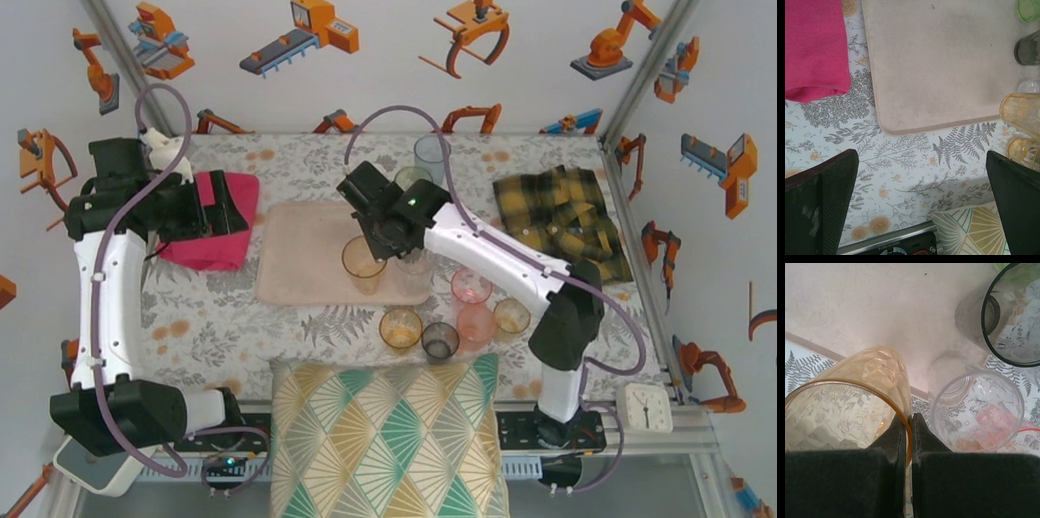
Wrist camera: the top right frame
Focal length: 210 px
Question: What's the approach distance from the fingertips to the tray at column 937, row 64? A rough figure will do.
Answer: approx. 27 centimeters

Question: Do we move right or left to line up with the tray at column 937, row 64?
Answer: right

